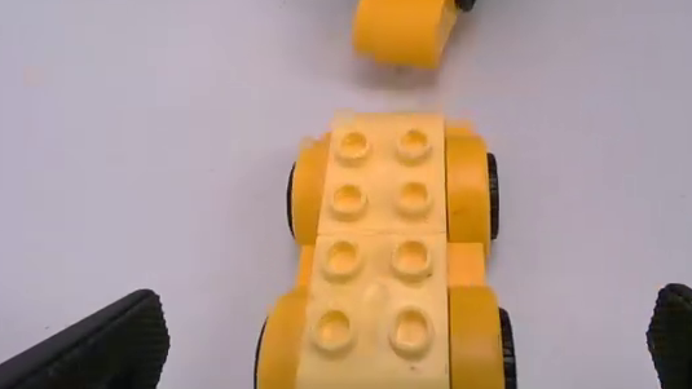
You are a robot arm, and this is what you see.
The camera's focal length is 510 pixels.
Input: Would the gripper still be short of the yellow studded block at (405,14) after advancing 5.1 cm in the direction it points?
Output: yes
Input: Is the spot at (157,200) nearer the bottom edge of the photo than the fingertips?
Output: no
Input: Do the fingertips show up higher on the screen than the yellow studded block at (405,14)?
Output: no
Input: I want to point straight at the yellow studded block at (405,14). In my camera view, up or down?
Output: up
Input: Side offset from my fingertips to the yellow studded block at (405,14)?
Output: 0.1 cm left
